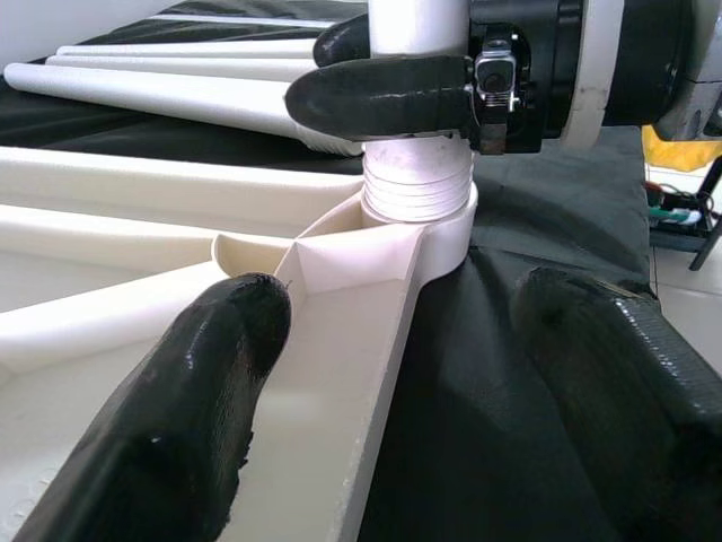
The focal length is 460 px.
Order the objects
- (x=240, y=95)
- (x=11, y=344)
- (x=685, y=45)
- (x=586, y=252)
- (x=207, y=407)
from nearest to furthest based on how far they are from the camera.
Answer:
(x=207, y=407)
(x=685, y=45)
(x=11, y=344)
(x=586, y=252)
(x=240, y=95)

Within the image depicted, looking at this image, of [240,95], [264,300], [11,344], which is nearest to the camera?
[264,300]

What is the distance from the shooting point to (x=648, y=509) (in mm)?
63

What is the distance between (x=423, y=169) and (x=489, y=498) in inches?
4.71

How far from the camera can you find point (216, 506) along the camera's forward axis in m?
0.065

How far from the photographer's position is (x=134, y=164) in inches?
9.51

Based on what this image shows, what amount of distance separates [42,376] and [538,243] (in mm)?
236

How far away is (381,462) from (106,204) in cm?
20.2

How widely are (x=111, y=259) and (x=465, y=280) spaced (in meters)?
0.168

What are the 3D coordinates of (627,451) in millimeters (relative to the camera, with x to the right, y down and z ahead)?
(37, 26, 66)

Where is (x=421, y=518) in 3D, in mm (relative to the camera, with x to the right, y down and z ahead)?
(17, 79, 146)

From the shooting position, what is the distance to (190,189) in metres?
0.235

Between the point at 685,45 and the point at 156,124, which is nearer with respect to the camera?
the point at 685,45

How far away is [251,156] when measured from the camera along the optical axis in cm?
30.3

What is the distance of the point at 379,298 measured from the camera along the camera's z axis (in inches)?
7.61

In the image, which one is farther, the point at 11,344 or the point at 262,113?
the point at 262,113

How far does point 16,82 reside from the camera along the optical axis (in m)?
0.405

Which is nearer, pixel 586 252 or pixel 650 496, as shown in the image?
pixel 650 496

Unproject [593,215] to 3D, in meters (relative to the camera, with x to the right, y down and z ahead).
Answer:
(0.126, -0.030, 0.260)

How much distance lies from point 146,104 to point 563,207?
28.5cm

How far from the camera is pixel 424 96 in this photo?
14.7 cm

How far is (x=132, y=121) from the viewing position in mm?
351

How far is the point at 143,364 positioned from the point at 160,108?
0.303m
